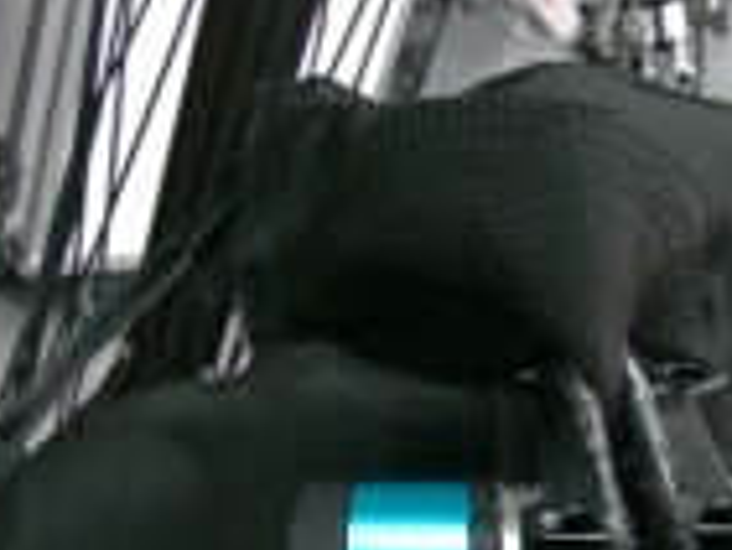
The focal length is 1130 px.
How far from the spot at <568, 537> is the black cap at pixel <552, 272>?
4.0 cm.
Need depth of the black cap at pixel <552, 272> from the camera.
11.8 cm.
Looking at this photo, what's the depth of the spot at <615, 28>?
271.5 cm.
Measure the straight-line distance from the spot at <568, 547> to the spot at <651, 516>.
0.9 cm.
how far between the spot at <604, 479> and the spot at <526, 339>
3.5 cm.
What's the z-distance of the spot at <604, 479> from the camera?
8.8 cm.
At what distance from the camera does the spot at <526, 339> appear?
12.2 cm.
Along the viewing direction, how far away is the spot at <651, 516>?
8.7 cm.
